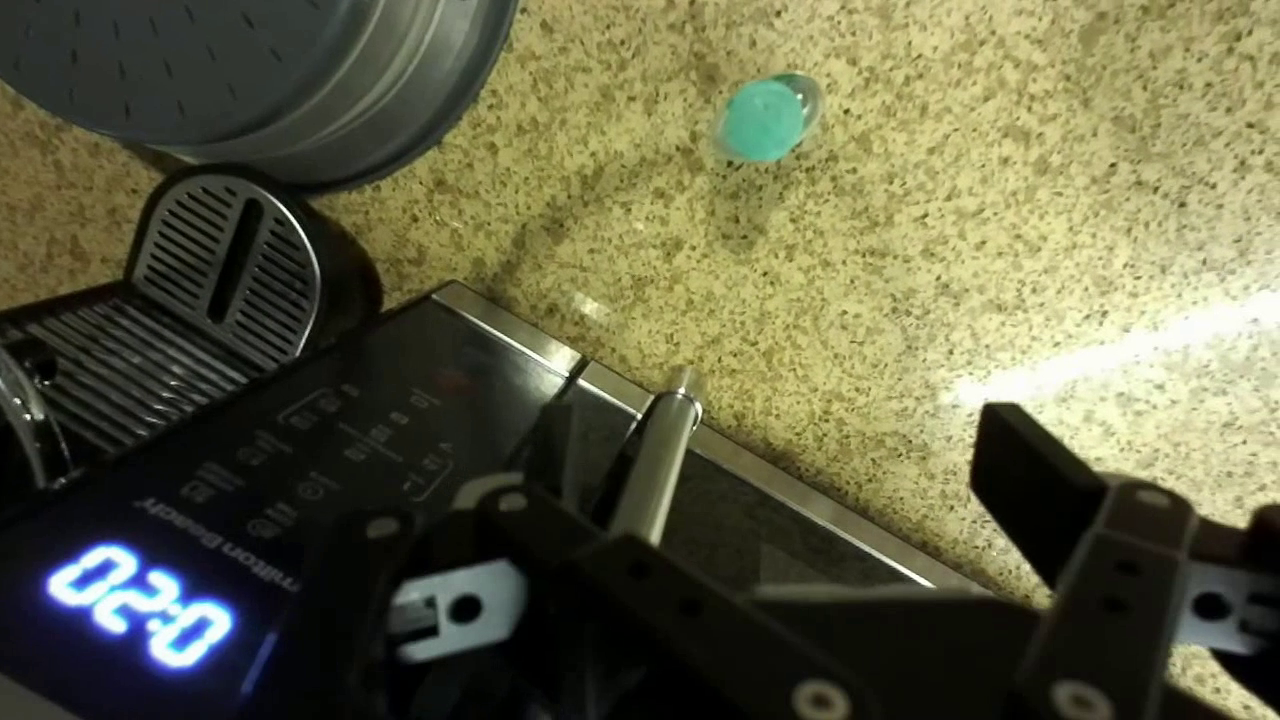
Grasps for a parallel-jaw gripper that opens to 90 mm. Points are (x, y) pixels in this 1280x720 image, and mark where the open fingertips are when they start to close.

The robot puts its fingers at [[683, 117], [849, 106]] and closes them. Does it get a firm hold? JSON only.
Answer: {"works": true}

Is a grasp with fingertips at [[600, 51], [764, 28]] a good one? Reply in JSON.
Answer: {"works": false, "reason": "slips"}

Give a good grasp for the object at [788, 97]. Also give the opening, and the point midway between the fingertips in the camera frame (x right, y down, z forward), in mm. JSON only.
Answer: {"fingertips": [[698, 121], [832, 119]], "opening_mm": 45, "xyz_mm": [40, -81, 246]}

